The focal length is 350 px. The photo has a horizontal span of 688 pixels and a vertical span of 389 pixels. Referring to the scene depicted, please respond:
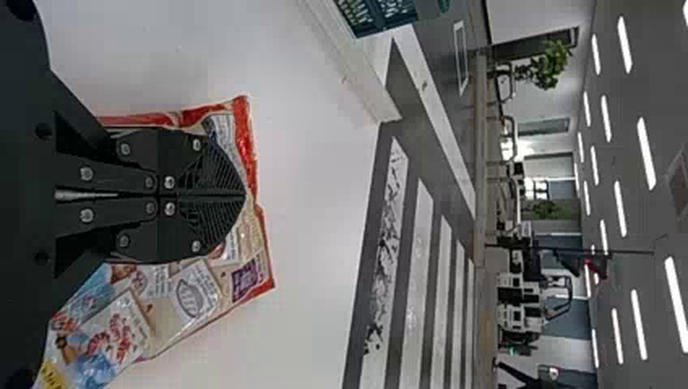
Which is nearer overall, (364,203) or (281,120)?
(281,120)

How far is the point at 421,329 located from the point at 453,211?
194.5cm

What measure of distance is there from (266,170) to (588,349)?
15.30m

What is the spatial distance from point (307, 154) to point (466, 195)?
566.9 cm

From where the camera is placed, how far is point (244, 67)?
354 mm

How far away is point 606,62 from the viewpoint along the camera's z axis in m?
8.24

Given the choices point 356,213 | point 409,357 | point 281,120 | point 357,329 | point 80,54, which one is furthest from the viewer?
point 409,357

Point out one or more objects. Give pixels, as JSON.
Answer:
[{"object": "snack bag", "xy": [195, 300]}]

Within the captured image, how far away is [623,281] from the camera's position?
7.61 metres

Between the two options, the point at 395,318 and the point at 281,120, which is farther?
the point at 395,318

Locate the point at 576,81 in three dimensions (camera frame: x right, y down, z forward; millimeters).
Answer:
(6549, -3212, 10069)

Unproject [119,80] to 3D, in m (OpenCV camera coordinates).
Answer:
(-0.161, -0.079, 0.244)

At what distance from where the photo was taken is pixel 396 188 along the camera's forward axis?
2.88 m

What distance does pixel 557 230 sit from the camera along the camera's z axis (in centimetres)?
1264.5

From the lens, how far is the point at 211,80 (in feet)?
1.04

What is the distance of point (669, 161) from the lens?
4924mm

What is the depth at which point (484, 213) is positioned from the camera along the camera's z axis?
6.52m

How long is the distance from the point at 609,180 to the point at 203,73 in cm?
1036.0
